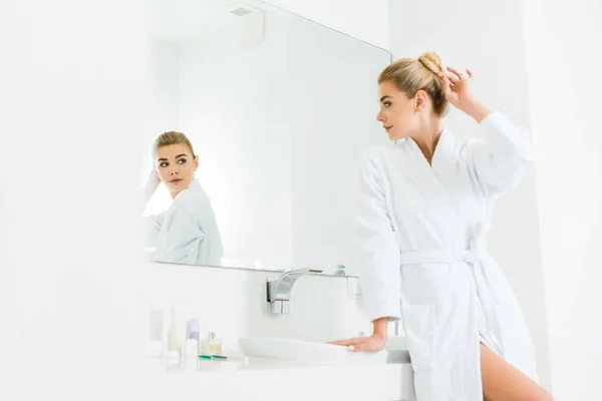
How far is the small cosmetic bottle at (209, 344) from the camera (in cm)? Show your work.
Edge pixels: (211, 331), (211, 355)
Physical size ≈ 6.5 cm
Apparent size = 355 − 331 = 24 px
Focal length ≈ 610 px
Depth = focal length × physical size / apparent size = 610 × 6.5 / 24 = 165.2 cm
